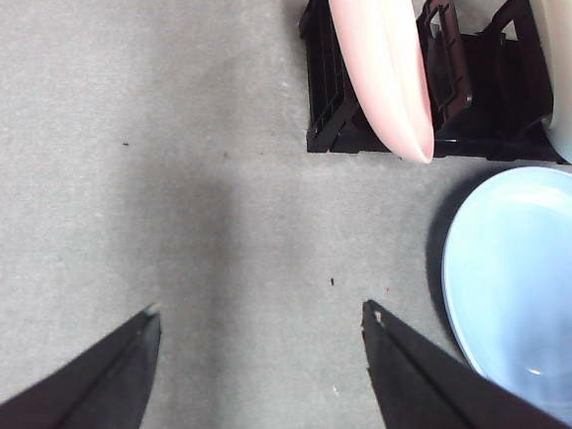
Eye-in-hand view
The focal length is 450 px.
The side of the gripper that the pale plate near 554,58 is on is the right.
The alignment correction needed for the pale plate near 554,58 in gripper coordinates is 18.5cm right and 6.0cm up.
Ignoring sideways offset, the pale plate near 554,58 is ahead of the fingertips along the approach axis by 19.7cm.
